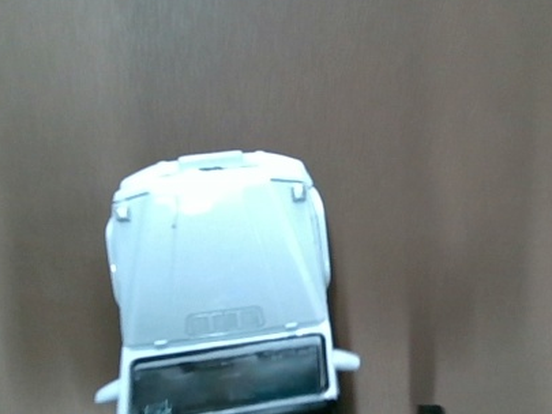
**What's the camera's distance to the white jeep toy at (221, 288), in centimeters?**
roughly 12.5 cm

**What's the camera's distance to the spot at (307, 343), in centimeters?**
roughly 12.2 cm

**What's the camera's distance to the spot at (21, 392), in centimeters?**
roughly 14.7 cm

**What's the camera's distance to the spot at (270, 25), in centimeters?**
roughly 14.4 cm

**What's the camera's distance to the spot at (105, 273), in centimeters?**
roughly 14.6 cm

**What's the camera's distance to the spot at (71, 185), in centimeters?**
roughly 14.4 cm

